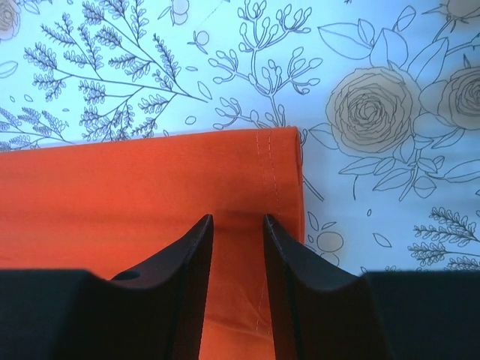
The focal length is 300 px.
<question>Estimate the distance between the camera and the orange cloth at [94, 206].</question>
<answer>~17.7 centimeters</answer>
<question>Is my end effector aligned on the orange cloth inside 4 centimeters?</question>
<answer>No</answer>
